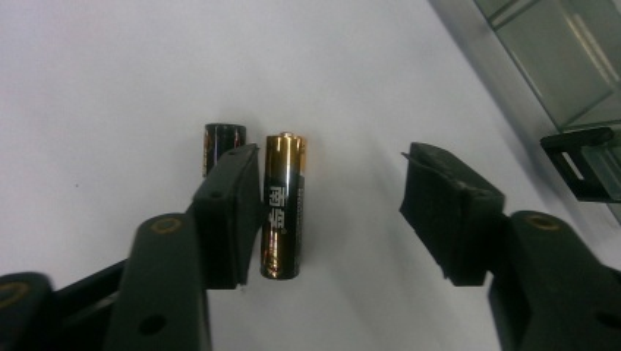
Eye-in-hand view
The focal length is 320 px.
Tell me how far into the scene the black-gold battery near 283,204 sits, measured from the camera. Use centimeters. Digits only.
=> 10.6
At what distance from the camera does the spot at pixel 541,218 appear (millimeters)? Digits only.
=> 71
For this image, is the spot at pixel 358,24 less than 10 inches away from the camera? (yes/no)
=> Yes.
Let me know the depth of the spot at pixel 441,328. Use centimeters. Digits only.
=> 12.2
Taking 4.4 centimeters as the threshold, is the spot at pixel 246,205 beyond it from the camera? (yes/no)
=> Yes.
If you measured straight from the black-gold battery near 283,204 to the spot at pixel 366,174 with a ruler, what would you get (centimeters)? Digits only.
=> 3.4
